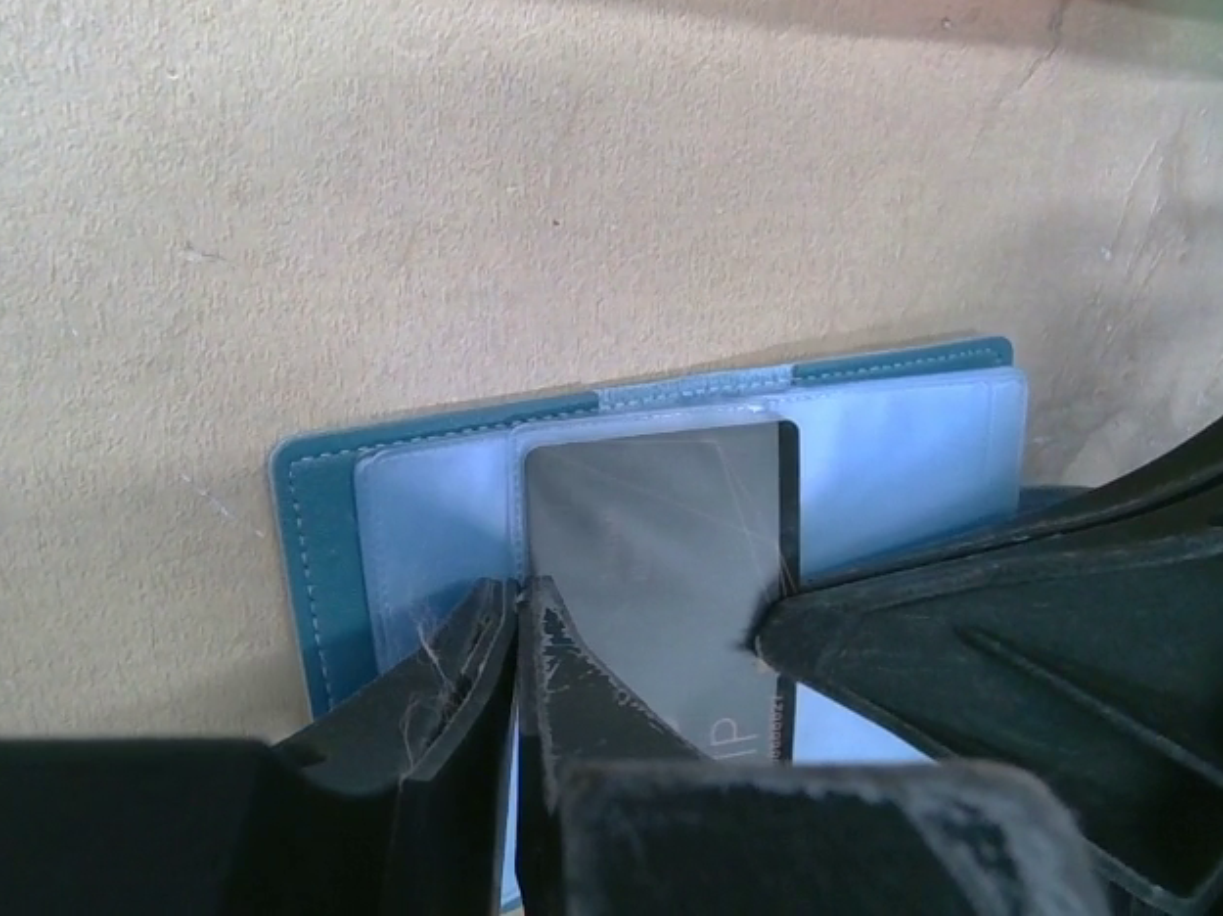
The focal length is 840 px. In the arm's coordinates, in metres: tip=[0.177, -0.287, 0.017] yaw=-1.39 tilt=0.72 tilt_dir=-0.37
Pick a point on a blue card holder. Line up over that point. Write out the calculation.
Blue card holder: pixel (312, 464)
Spot straight below the gripper: (495, 577)
Error right in the picture: about -0.032 m
Error up in the picture: about 0.025 m
Picture right, in the arm's axes = (cos(yaw), sin(yaw)) = (cos(-1.39), sin(-1.39)) = (0.180, -0.984)
Picture up, in the arm's axes = (-sin(yaw), cos(yaw)) = (0.984, 0.180)
Move = error right * picture right + error up * picture up = -0.032 * (0.180, -0.984) + 0.025 * (0.984, 0.180) = (0.019, 0.036) m
New position = tip + move = (0.177, -0.287) + (0.019, 0.036) = (0.196, -0.251) m
Length of the move = sqrt(0.019^2 + 0.036^2) = 0.041 m
Lined up to begin with (within 0.02 m)? 0.041 >= 0.02, so no
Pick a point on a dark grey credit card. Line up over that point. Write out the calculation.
Dark grey credit card: pixel (664, 509)
Spot straight below the gripper: (495, 577)
Error right in the picture: about 0.032 m
Error up in the picture: about 0.012 m
Picture right, in the arm's axes = (cos(yaw), sin(yaw)) = (cos(-1.39), sin(-1.39)) = (0.180, -0.984)
Picture up, in the arm's axes = (-sin(yaw), cos(yaw)) = (0.984, 0.180)
Move = error right * picture right + error up * picture up = 0.032 * (0.180, -0.984) + 0.012 * (0.984, 0.180) = (0.018, -0.029) m
New position = tip + move = (0.177, -0.287) + (0.018, -0.029) = (0.195, -0.316) m
Length of the move = sqrt(0.018^2 + (-0.029)^2) = 0.034 m
Lined up to begin with (within 0.02 m)? 0.034 >= 0.02, so no
